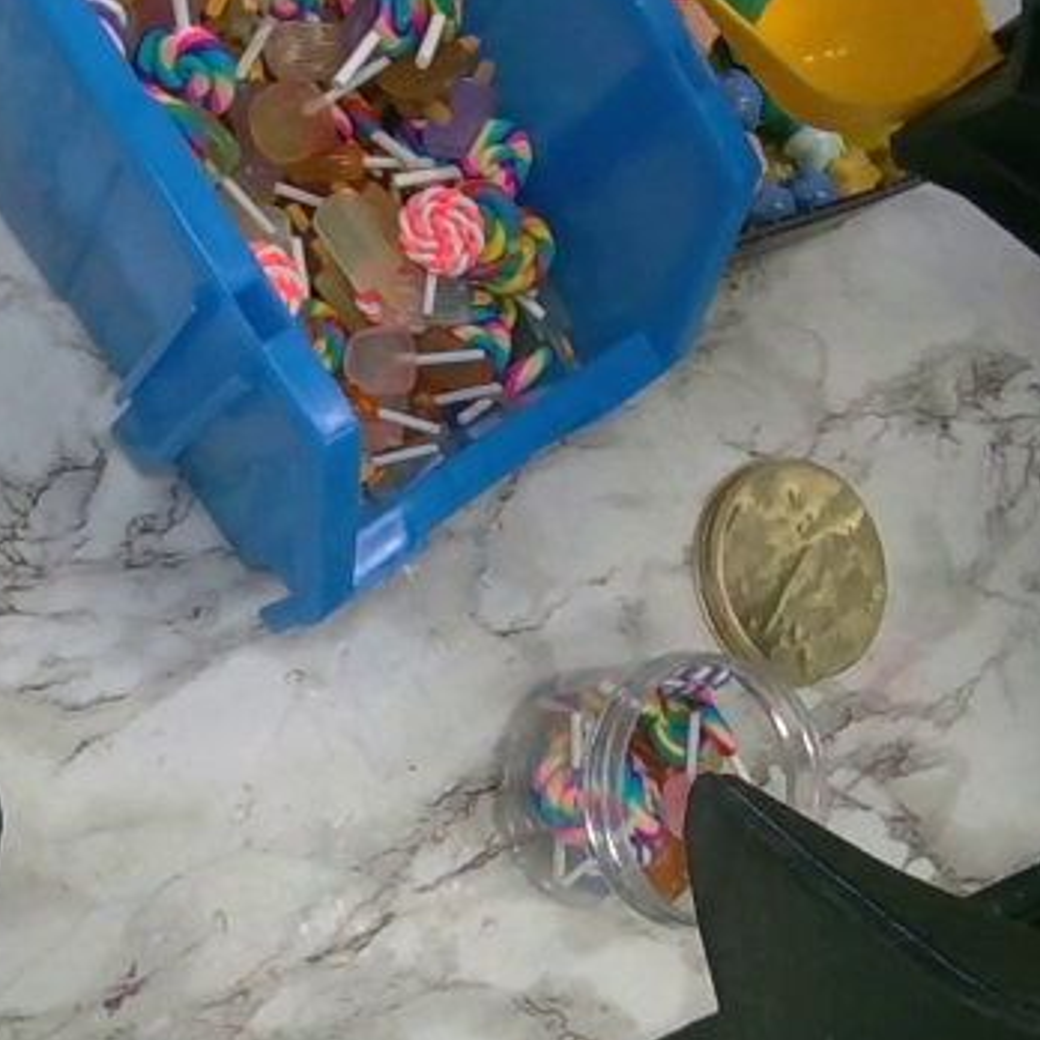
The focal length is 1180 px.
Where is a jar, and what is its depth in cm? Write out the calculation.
Position in the image: (599, 739)
Edge pixels: (636, 666), (684, 922)
Apparent size = √((684 − 636)² + (922 − 666)²) = 260 px
Real size ≈ 7.9 cm
Distance from the camera = focal length × real size / apparent size = 1180 × 7.9 / 260 = 35.9 cm
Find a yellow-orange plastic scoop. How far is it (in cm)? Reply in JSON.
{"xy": [871, 31], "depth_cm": 35.9}
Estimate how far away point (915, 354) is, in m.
0.48
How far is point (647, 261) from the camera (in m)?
0.33
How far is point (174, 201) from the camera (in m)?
0.23
